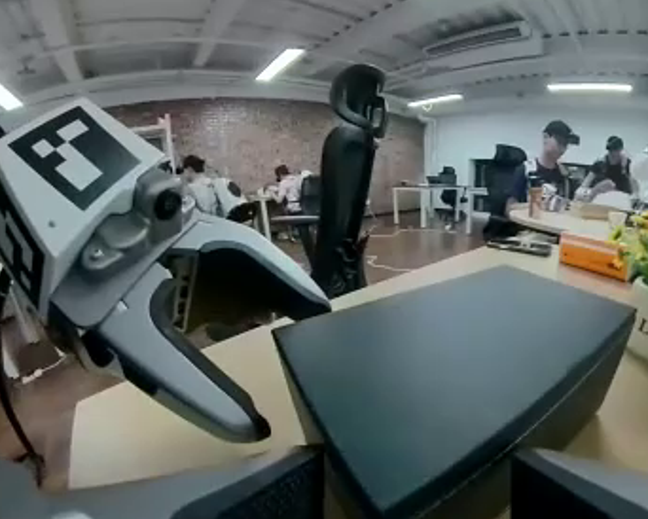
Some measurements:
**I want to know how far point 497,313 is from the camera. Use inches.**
About 4.4 in.

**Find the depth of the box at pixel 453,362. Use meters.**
0.109 m.

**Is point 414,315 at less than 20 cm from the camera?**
Yes

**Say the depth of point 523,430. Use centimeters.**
7.2 cm from the camera.

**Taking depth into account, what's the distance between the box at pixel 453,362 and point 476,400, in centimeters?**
Roughly 2.3 cm.

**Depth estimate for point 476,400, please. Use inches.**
3.4 in from the camera.

